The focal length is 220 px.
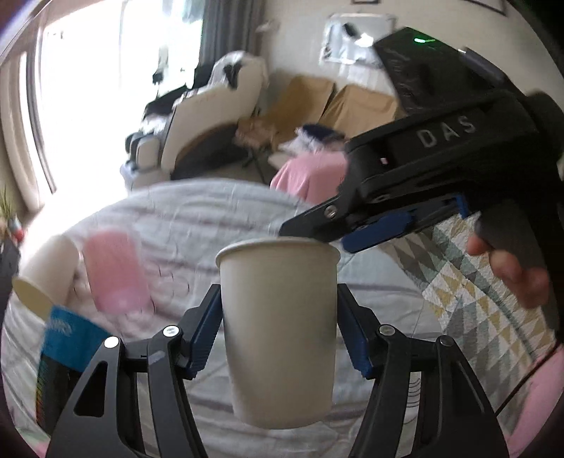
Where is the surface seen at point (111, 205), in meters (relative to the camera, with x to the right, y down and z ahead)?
(-0.260, -0.042, 0.266)

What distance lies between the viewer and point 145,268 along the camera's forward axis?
199 millimetres

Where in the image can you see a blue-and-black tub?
(59, 344)

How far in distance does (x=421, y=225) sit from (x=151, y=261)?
25.8cm

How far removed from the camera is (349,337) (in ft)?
0.277

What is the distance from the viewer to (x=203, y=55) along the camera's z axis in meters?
1.604

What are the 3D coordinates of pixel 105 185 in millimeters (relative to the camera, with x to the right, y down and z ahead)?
(-1607, -435, 1527)

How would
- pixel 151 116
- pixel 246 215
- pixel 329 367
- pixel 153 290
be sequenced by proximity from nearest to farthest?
pixel 329 367 < pixel 153 290 < pixel 246 215 < pixel 151 116

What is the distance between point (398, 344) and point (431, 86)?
0.118 meters

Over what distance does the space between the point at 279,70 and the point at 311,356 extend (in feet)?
7.814

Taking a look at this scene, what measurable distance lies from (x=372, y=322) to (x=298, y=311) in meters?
0.032

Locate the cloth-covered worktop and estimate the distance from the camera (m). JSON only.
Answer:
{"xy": [219, 218], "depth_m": 0.267}

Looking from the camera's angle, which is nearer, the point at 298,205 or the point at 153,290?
the point at 153,290

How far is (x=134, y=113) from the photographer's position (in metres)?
1.827

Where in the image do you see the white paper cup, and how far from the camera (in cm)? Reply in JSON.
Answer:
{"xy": [279, 282], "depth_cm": 9.0}

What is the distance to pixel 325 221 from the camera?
92mm

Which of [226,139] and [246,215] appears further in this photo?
[226,139]

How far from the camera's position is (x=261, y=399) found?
0.078 m

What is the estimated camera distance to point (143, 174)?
52.90 inches

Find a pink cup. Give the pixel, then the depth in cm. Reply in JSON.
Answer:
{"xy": [113, 275], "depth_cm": 14.1}

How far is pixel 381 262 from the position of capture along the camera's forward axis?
24.2cm
